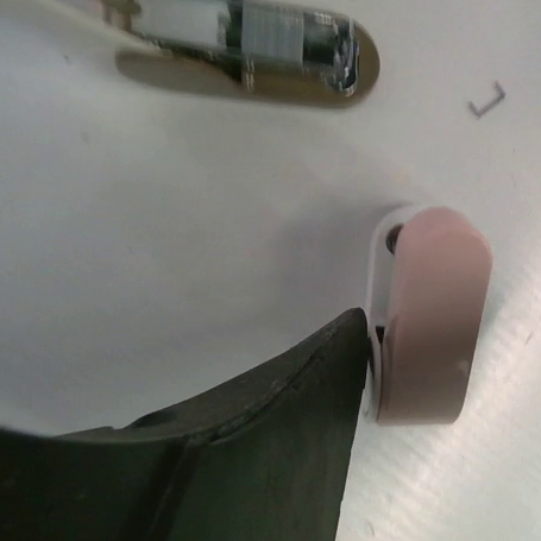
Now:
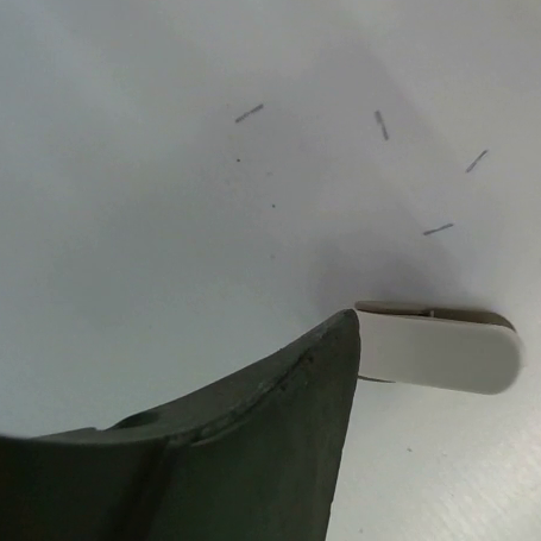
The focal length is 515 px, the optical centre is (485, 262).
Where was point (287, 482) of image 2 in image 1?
on the gripper
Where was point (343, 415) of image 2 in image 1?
on the gripper
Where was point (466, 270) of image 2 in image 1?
[373, 124]
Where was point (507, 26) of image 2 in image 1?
out of view
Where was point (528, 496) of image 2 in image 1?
[503, 389]
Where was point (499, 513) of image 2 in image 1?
[474, 416]
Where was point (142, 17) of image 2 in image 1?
out of view
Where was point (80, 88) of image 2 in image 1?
out of view
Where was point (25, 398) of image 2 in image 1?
out of view
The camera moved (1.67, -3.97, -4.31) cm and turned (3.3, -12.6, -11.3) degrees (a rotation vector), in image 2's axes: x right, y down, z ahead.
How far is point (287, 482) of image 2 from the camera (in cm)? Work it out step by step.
Same point in image 1: it moves with the camera, so can't triangulate
Estimated depth ~ 9.2 cm
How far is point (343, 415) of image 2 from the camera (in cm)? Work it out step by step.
Same point in image 1: it moves with the camera, so can't triangulate
Estimated depth ~ 12.8 cm
